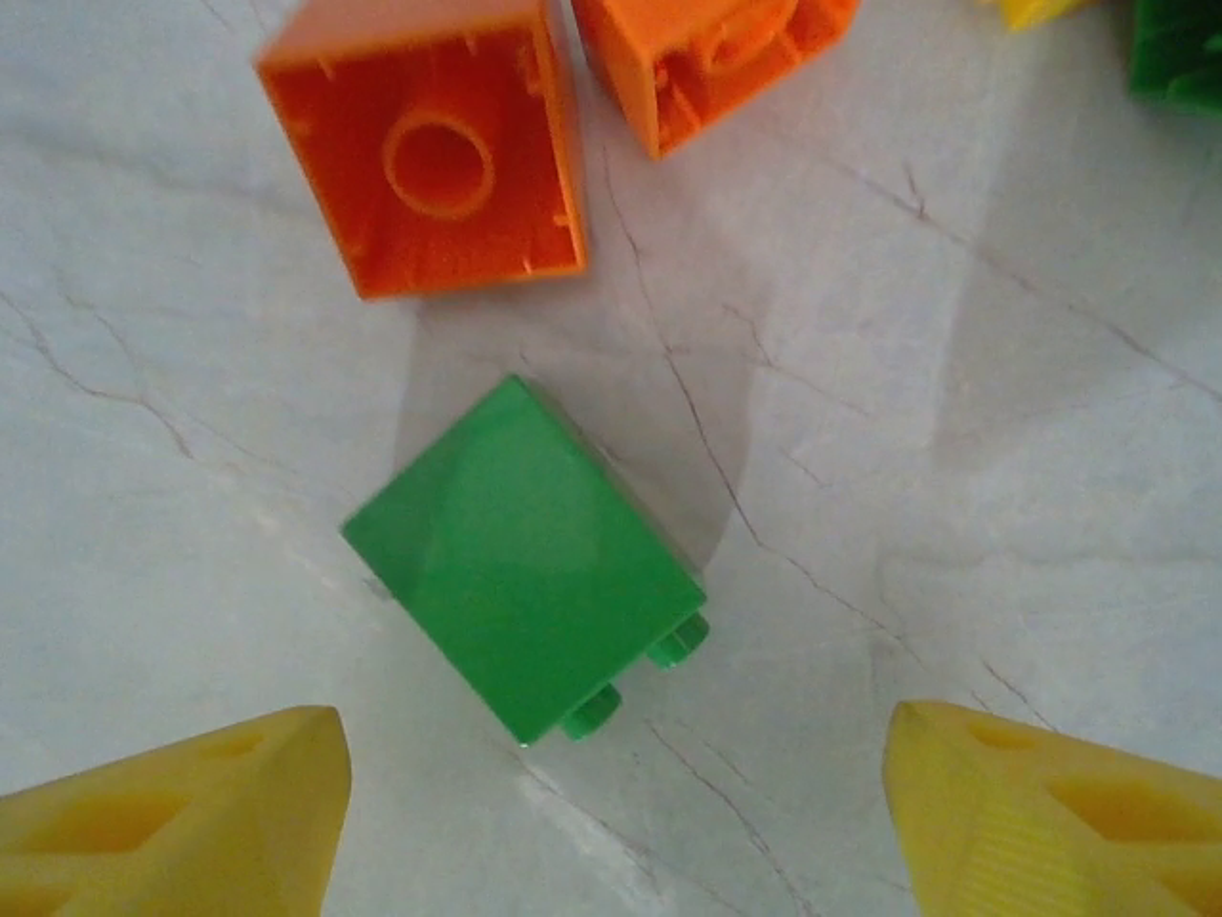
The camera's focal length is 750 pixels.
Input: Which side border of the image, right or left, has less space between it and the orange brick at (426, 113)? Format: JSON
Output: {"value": "left"}
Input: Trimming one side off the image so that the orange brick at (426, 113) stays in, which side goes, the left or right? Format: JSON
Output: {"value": "right"}
